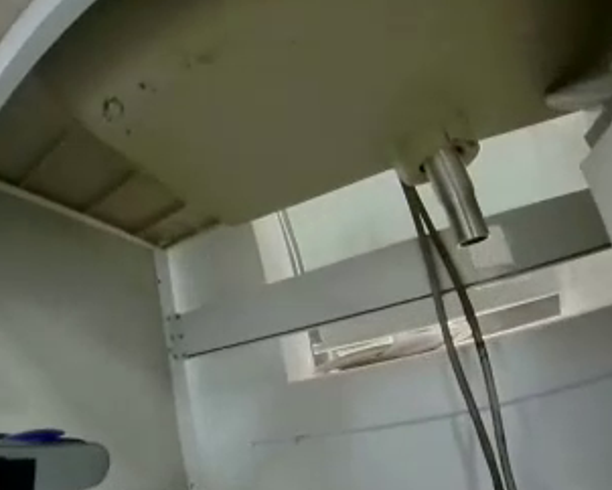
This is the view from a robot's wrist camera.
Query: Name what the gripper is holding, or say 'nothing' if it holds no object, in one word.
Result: Nothing
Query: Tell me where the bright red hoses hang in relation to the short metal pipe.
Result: The hoses hanging just left of and below the short metal pipe are grey, not bright red.
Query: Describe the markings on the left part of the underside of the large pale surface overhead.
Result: It has a few small dark spots and a roughly ring-shaped mark.
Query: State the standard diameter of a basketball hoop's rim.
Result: A standard basketball rim is 18 inches, or about 46 centimetres, in diameter.
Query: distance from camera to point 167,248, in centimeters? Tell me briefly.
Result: Its depth is about 60.1 cm.
